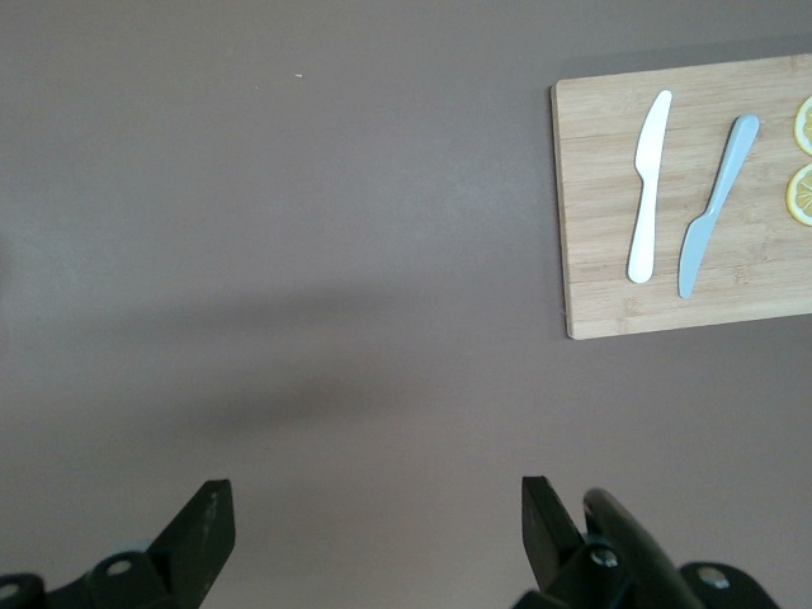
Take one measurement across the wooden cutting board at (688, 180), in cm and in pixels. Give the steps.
True size ≈ 23.5 cm
Endpoints: (680, 69), (699, 324)
Size in the image = sqrt((699 - 680)^2 + (324 - 69)^2) = 256 px
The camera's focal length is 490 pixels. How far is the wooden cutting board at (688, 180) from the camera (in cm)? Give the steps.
Distance = focal length * true size / size in the image = 490 * 23.5 / 256 = 45.0 cm
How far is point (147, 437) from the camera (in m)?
0.477
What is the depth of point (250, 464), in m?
0.484
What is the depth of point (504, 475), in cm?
49.4
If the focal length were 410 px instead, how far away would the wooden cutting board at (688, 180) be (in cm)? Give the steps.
Distance = focal length * true size / size in the image = 410 * 23.5 / 256 = 37.6 cm
